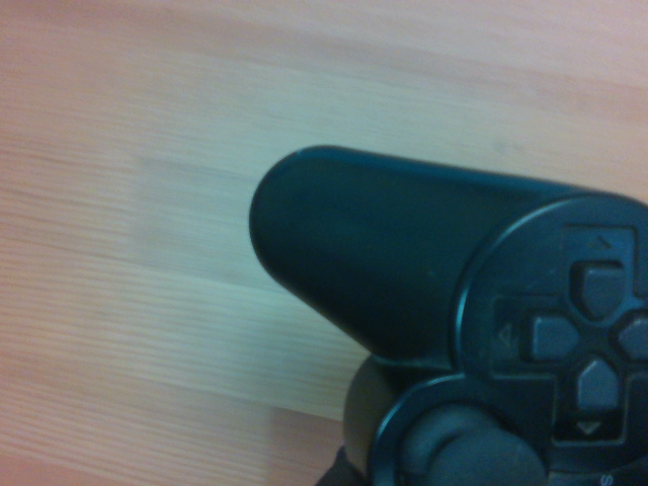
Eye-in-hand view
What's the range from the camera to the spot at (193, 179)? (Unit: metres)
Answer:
0.241 metres.
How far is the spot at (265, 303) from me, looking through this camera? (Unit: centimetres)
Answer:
24.0 centimetres.
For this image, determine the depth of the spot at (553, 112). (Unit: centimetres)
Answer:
22.9 centimetres.
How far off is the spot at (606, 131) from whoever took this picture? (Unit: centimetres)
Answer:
22.7 centimetres.
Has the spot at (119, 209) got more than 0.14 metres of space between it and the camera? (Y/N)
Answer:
Y.
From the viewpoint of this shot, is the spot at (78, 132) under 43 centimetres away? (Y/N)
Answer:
Y.
